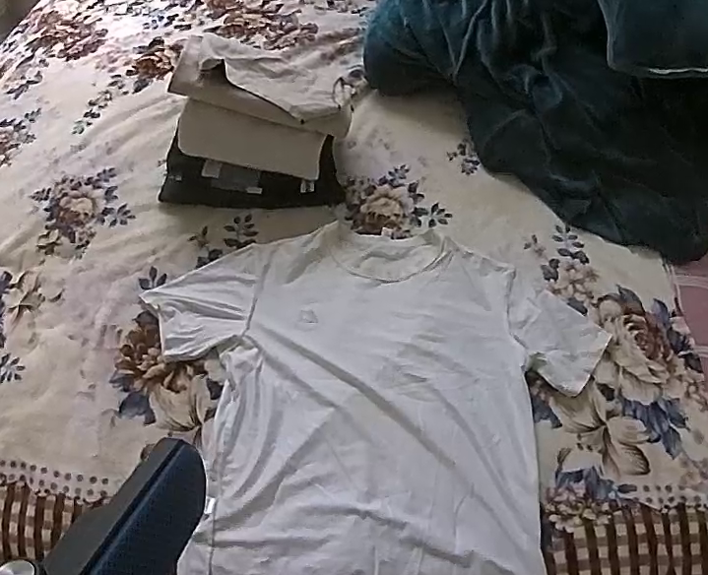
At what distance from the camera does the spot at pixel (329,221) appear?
1031 mm
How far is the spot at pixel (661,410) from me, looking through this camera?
810 mm
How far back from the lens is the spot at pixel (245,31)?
1434 mm
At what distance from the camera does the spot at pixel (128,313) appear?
910 mm
